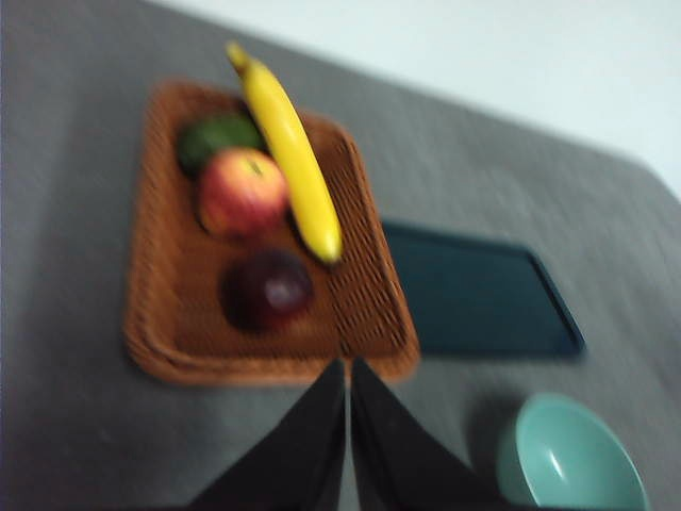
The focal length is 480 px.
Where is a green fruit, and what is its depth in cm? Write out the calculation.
Position in the image: (214, 133)
Edge pixels: (178, 157), (254, 124)
Span in the image = sqrt((254 - 178)**2 + (157 - 124)**2) = 83 px
True span ~ 7.3 cm
Distance from the camera = focal length * true span / span in the image = 480 * 7.3 / 83 = 42.2 cm
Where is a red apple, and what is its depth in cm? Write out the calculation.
Position in the image: (242, 185)
Edge pixels: (198, 192), (287, 192)
Span in the image = 287 - 198 = 89 px
True span ~ 6.8 cm
Distance from the camera = focal length * true span / span in the image = 480 * 6.8 / 89 = 36.7 cm
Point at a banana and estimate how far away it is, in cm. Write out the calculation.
Position in the image: (275, 116)
Edge pixels: (273, 156), (308, 142)
Span in the image = sqrt((308 - 273)**2 + (156 - 142)**2) = 38 px
True span ~ 3.5 cm
Distance from the camera = focal length * true span / span in the image = 480 * 3.5 / 38 = 44.2 cm
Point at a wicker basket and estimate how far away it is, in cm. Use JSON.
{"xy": [183, 340], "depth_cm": 33.2}
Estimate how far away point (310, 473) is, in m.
0.075
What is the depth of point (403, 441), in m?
0.082
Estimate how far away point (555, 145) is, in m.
0.917
